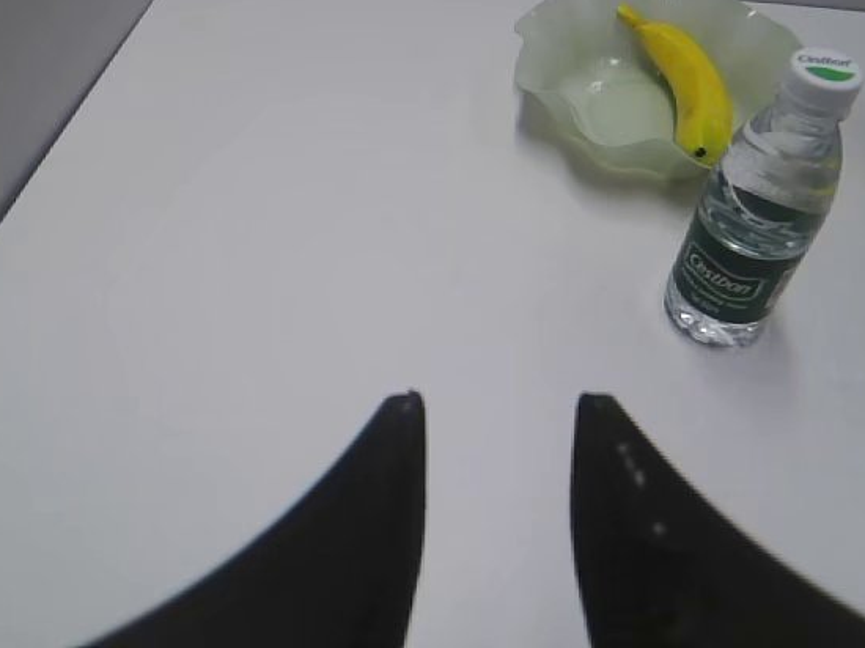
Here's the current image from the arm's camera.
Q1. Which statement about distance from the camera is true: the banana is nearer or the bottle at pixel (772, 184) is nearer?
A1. the bottle is nearer

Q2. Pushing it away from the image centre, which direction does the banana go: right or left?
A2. right

